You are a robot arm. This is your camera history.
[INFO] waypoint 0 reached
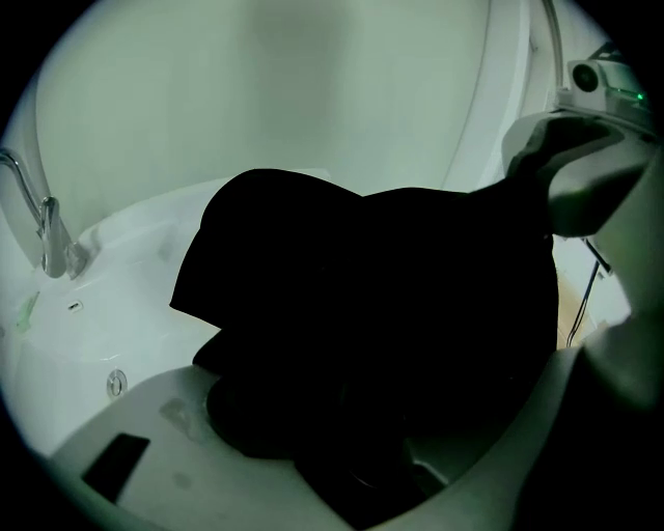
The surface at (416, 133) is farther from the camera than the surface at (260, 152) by 130 millimeters.
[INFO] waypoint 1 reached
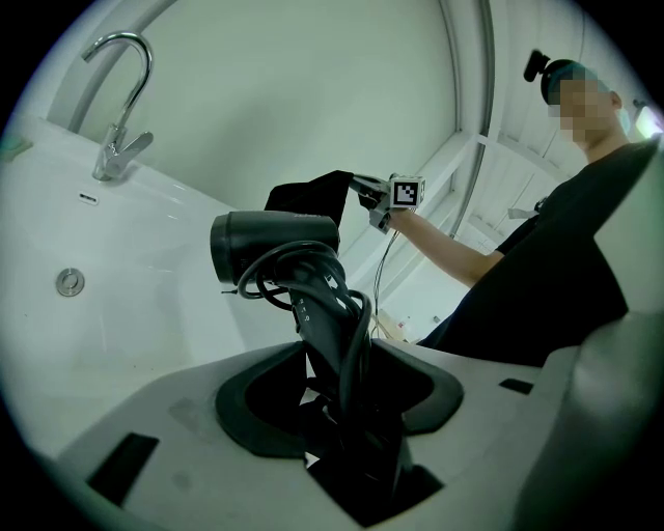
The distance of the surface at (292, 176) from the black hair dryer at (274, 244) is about 614 millimeters.
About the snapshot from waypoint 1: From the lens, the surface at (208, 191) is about 429 millimeters away.
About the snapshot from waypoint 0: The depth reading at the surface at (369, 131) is 376 millimeters.
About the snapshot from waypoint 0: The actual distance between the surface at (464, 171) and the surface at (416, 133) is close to 390 millimeters.
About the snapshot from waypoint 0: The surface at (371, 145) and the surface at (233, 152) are 389 millimeters apart.
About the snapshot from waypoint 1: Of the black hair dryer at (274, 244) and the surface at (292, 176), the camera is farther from the surface at (292, 176).
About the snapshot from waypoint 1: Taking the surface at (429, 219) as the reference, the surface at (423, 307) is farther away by 750 millimeters.
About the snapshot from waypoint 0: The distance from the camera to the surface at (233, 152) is 274 millimeters.
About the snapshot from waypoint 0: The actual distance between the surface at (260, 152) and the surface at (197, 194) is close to 196 millimeters.
